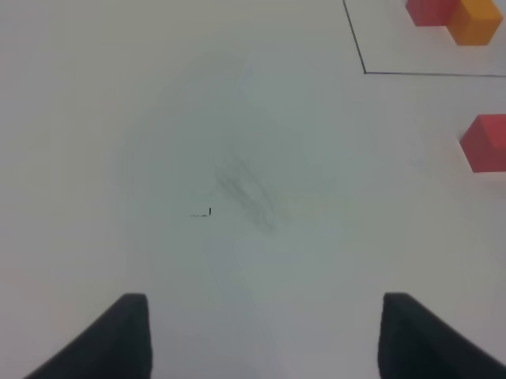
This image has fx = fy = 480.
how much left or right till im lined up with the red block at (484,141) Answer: 21.5 centimeters to the right
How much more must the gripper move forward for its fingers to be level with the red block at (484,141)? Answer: 34.1 centimeters
